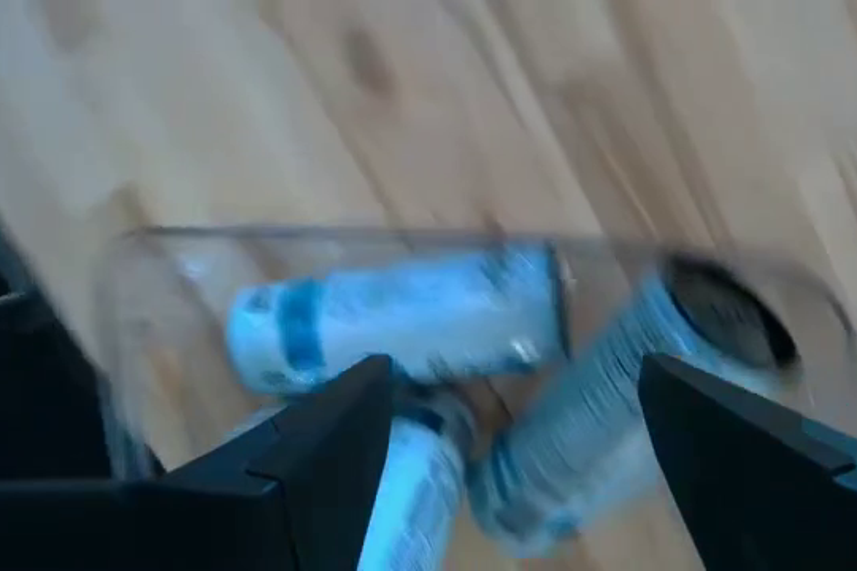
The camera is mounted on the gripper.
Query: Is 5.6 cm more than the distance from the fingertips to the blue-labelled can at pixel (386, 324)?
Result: No.
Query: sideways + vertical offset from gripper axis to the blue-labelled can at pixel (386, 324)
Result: Left by 4.8 cm, then down by 3.6 cm.
